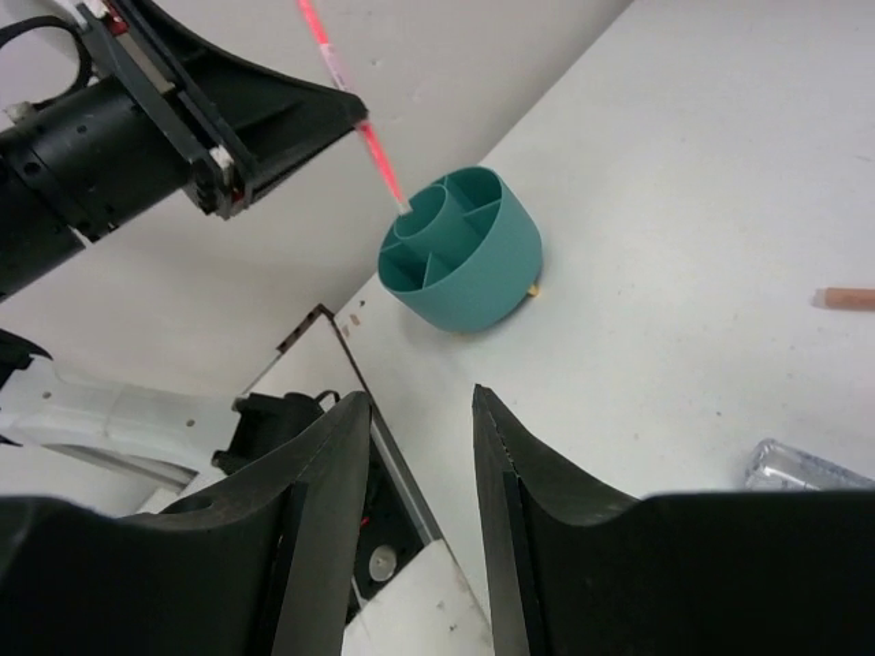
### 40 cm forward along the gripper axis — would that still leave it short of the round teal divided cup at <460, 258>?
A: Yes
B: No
B

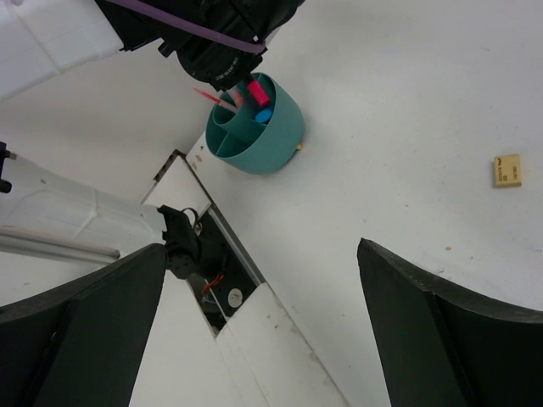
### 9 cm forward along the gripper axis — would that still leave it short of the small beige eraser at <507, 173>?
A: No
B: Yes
B

